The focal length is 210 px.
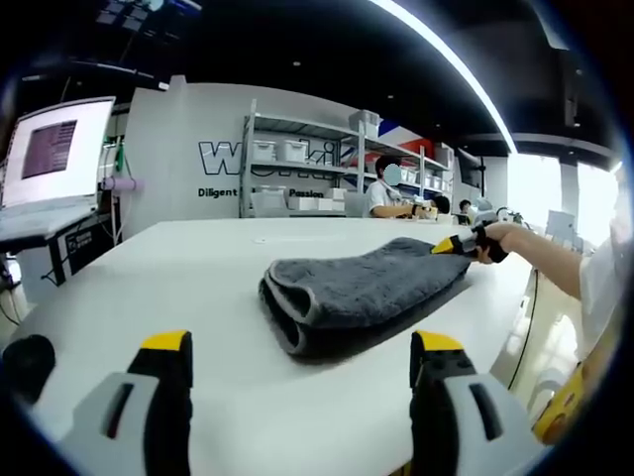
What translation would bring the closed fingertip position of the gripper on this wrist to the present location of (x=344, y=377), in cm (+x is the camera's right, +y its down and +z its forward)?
(2.9, 6.6, 2.5)

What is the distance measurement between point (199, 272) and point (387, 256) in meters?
0.357

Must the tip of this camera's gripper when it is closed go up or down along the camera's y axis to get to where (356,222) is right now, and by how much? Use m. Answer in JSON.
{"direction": "up", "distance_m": 0.151}

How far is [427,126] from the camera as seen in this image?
3808mm

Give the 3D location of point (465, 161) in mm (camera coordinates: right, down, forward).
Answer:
(1534, -798, 1598)

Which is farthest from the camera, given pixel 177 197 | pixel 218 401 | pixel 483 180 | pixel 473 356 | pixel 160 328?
pixel 177 197

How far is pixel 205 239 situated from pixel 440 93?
4.064 meters

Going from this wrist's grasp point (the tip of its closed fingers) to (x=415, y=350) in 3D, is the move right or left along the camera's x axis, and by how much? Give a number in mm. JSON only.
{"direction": "right", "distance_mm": 53}

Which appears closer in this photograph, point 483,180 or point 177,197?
point 483,180

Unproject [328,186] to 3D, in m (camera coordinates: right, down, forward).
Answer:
(0.222, -0.797, 3.077)

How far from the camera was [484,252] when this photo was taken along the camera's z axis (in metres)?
0.326

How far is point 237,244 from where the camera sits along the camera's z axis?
1.913ft

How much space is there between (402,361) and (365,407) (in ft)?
0.220

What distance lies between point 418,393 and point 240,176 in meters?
2.699

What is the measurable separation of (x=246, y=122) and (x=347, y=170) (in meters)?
1.504

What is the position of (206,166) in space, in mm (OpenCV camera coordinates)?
(-1293, -892, 2185)

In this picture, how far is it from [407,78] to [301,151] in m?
2.213

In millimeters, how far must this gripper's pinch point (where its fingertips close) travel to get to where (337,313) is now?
52

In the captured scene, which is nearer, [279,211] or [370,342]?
[370,342]

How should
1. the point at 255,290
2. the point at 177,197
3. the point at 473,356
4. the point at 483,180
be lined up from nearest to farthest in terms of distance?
the point at 473,356 < the point at 255,290 < the point at 483,180 < the point at 177,197

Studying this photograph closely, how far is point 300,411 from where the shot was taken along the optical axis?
0.371 feet

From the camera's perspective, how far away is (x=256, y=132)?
98.87 inches

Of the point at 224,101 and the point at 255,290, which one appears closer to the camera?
the point at 255,290

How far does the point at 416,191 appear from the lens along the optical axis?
3.833 metres

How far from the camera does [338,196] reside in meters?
2.754

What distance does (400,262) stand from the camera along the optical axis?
328mm

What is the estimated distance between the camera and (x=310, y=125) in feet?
7.932
